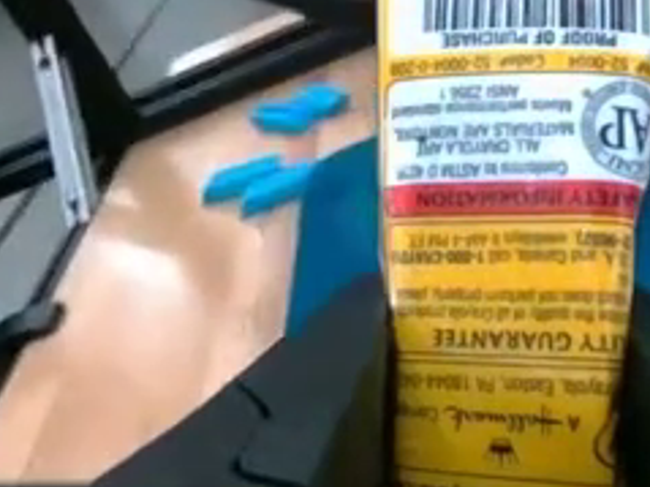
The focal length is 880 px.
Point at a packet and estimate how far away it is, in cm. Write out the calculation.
Pixel: (531, 20)
Edge pixels: (391, 286), (633, 287)
Apparent span = sqrt((633 - 391)^2 + (287 - 286)^2) = 242 px
True span ≈ 2.4 cm
Depth = focal length * true span / apparent span = 880 * 2.4 / 242 = 8.7 cm
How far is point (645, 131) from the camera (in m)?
0.09
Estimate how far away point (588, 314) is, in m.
0.09
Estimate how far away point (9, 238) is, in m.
0.67
